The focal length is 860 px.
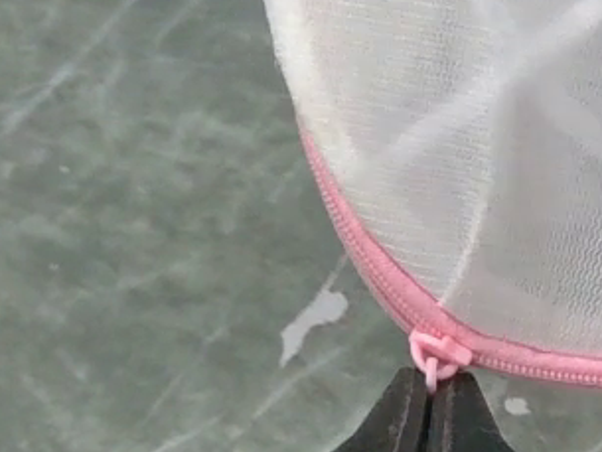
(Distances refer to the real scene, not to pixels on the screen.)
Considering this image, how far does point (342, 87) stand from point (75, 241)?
0.887ft

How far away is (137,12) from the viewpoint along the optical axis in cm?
41.0

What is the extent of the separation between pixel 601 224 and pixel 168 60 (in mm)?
292

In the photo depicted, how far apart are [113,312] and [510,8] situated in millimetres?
265

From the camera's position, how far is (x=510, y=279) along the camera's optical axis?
0.127 m

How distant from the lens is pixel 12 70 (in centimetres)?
44.2

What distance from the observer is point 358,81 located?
0.133 metres

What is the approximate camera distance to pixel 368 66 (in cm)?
13.3

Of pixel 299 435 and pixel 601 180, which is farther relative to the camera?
pixel 299 435

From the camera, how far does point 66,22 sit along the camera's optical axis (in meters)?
0.433

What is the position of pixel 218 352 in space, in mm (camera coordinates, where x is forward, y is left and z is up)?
(327, 29, -47)

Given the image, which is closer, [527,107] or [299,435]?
[527,107]

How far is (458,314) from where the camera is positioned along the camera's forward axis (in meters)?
0.129

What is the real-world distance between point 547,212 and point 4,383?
12.07 inches

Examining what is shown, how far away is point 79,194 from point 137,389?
0.095 m

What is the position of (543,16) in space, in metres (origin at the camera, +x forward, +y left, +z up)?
(0.125, -0.036, 0.031)

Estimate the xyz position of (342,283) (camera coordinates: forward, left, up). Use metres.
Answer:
(0.308, -0.016, -0.021)

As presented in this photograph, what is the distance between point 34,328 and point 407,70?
0.939 ft

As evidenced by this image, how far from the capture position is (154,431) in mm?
332

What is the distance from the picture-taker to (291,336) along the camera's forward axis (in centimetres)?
31.2
